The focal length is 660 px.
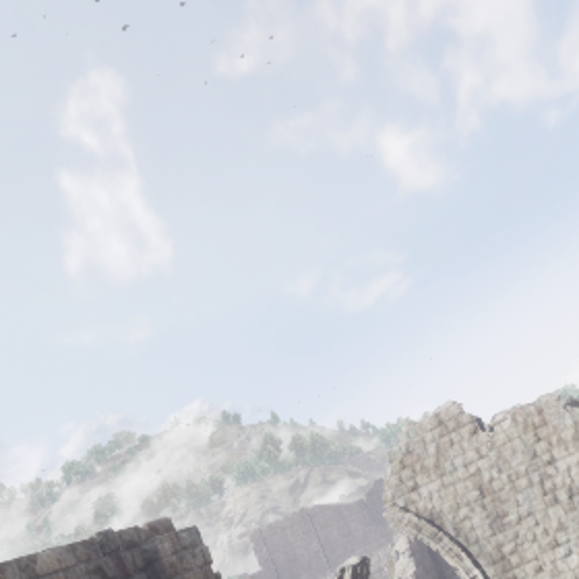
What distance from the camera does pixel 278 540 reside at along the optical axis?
5947 cm

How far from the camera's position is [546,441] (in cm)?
1266

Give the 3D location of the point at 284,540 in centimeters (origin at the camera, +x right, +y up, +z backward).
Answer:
(-15, -2338, -5921)

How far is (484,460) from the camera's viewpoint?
13.2 meters

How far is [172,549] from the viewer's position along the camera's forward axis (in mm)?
11557

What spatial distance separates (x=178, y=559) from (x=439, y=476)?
5.53m

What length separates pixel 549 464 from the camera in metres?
12.5

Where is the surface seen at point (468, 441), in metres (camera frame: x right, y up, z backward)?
(3.87, -3.34, -13.44)

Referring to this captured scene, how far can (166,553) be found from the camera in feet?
37.3

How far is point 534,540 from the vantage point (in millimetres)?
12387

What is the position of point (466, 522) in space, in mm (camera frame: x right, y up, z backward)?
(3771, -5017, -13118)

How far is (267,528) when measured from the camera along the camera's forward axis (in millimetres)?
60177

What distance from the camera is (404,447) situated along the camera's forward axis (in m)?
14.1
